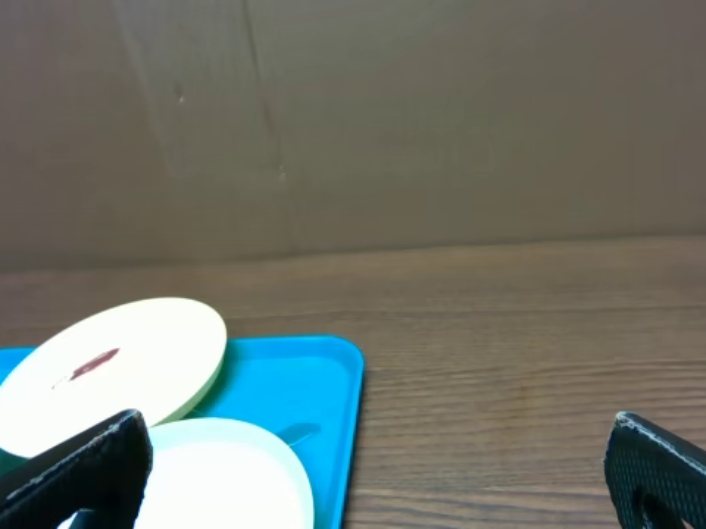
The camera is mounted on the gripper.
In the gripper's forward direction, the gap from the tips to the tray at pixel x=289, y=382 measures 9.7 inches.
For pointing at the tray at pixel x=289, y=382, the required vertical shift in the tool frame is down.
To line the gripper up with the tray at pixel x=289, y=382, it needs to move 2.9 inches to the left.
